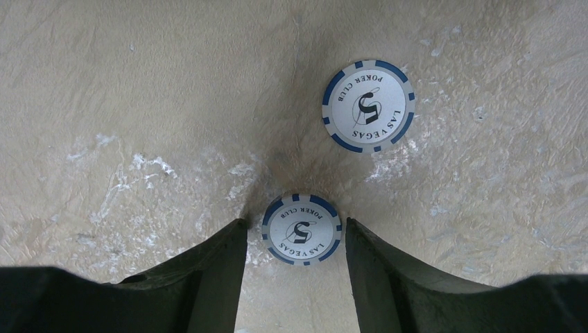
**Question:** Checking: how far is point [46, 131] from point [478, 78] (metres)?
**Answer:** Estimated: 0.20 m.

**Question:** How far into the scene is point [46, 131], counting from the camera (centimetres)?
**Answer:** I'd say 14 cm.

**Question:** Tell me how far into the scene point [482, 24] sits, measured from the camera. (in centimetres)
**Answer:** The camera is 12 cm from point [482, 24].

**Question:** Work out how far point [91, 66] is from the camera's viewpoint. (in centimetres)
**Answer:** Depth: 13 cm.

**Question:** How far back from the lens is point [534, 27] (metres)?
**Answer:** 0.12 m, roughly.

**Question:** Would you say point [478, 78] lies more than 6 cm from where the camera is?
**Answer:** yes

